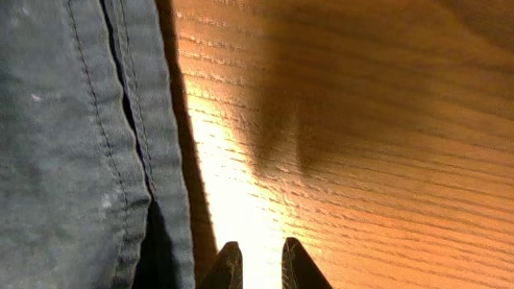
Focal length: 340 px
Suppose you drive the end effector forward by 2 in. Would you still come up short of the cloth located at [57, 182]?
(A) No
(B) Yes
(A) No
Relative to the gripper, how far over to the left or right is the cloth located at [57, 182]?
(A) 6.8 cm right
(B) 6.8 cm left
(B) 6.8 cm left
